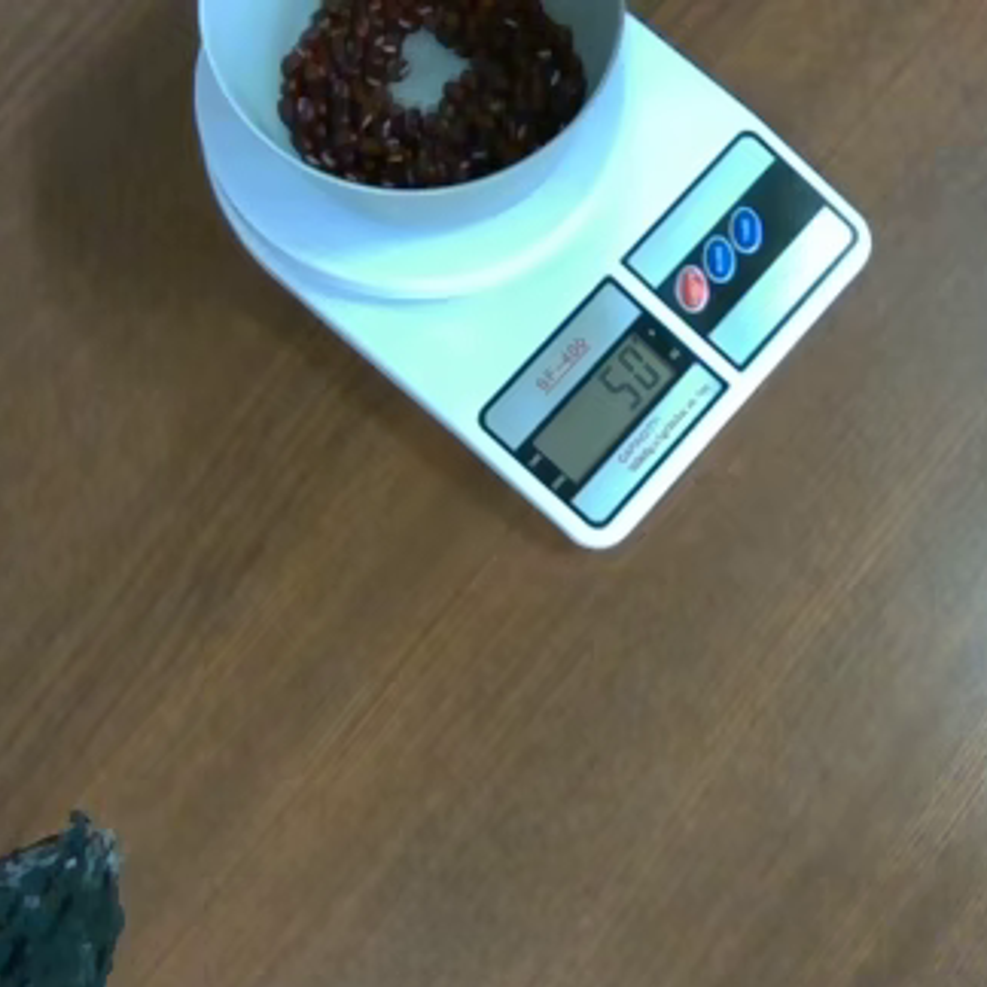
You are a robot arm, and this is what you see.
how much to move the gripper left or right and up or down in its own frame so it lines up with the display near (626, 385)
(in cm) right by 1.0 cm and down by 2.4 cm
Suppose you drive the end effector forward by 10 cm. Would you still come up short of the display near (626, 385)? yes
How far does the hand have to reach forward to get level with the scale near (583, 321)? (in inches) ~10.2 in
